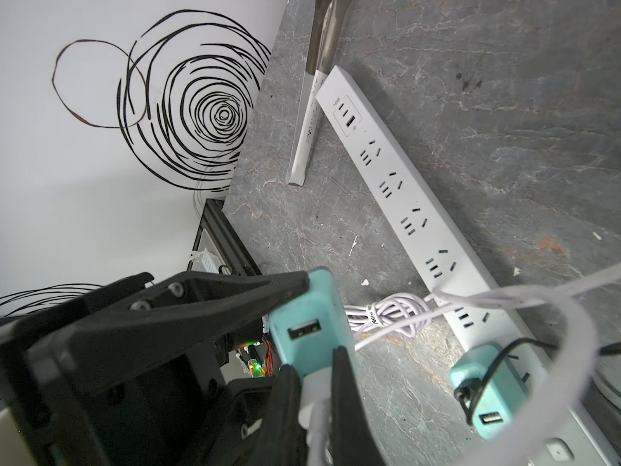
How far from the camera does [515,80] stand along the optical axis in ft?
0.79

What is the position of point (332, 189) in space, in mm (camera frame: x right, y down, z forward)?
(33, -60, 384)

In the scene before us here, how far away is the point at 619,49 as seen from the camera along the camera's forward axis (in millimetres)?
190

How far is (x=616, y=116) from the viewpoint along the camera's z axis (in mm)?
191

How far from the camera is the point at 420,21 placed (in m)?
0.32

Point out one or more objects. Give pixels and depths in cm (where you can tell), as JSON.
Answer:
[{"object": "coil", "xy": [390, 319], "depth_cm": 28.3}, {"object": "white cable", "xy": [562, 290]}, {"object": "white power strip", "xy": [401, 202], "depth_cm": 27.1}, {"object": "white USB plug", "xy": [312, 397]}]

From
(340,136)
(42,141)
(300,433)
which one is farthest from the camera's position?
(42,141)

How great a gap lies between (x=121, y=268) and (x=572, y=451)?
74.6 centimetres

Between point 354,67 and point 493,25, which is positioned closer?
point 493,25

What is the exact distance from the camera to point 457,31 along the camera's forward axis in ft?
0.94

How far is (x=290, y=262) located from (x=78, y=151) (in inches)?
15.82

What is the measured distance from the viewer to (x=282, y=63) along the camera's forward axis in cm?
49.2

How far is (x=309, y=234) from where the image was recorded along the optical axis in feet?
1.30

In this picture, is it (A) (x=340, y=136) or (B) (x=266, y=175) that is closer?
(A) (x=340, y=136)

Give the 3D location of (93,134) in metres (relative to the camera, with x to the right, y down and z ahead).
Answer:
(-0.363, -0.154, 0.463)

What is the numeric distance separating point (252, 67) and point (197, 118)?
0.461 ft

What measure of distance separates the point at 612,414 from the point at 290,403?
23.9cm

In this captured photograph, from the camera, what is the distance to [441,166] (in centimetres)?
28.0
